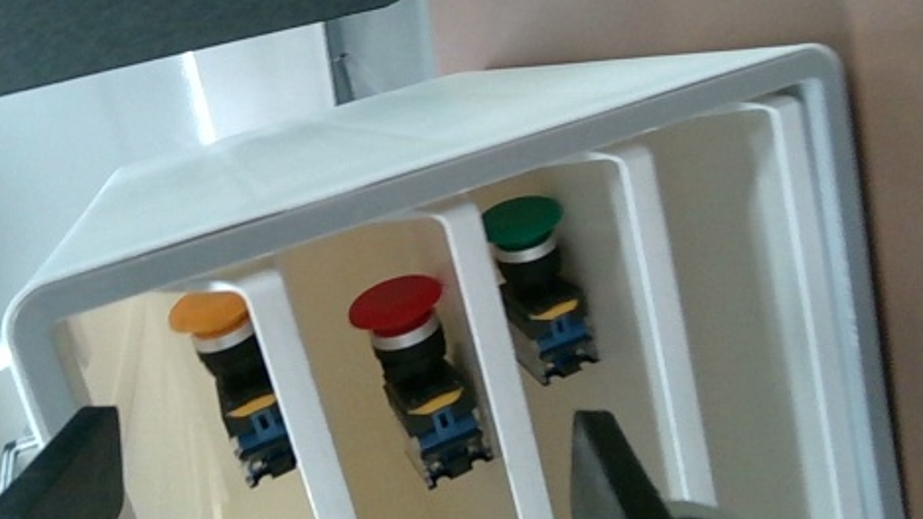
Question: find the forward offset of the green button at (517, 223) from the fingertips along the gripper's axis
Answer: ~17.0cm.

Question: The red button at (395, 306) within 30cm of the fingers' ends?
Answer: Yes.

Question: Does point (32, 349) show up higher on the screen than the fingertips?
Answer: Yes.

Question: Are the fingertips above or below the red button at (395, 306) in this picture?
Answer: Below.

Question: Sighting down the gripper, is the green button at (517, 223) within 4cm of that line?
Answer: No.

